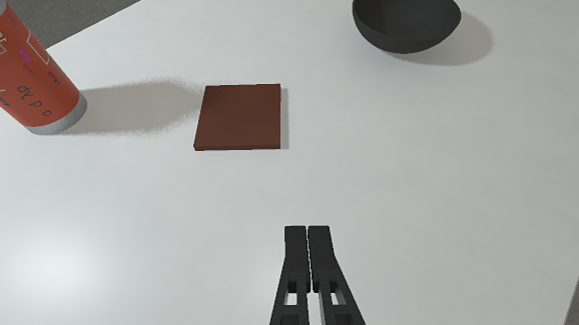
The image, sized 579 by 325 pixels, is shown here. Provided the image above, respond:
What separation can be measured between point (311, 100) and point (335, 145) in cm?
6.7

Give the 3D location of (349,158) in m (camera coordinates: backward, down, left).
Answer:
(-0.297, -0.004, -0.059)

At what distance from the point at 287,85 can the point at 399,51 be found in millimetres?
136

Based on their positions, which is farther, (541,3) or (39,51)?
(541,3)

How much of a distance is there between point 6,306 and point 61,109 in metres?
0.186

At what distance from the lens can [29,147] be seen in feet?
1.026

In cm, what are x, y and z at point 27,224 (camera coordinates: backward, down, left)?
(-26.6, 5.5, 23.5)

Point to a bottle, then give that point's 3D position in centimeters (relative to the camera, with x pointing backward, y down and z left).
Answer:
(15,64), at (-25.8, -8.7, 24.1)

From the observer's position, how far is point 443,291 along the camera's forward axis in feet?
0.756

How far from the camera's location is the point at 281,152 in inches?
11.90

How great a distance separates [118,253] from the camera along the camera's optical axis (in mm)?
250

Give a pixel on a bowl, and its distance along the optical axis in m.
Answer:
(405, 16), 0.409 m

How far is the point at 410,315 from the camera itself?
8.75 inches

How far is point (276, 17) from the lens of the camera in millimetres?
431

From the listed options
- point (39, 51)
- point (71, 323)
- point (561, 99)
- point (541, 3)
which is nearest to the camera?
point (71, 323)

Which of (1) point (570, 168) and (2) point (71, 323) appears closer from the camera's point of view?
(2) point (71, 323)

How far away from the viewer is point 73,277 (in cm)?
24.1

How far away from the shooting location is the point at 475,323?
219mm

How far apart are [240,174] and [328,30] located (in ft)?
0.819

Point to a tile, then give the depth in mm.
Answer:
[239,118], 317 mm
